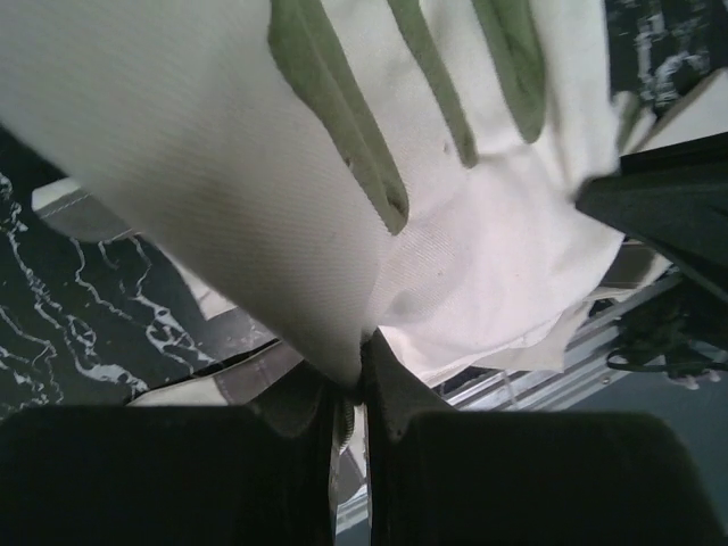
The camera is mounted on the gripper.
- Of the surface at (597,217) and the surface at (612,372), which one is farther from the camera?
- the surface at (612,372)
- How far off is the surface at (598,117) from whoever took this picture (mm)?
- 126 mm
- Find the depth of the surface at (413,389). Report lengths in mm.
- 89 mm
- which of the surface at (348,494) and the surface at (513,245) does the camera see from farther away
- the surface at (348,494)
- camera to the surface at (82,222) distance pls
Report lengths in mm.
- 276 mm
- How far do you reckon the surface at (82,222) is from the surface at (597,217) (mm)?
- 283 mm
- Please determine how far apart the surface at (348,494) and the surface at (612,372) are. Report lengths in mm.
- 316 mm
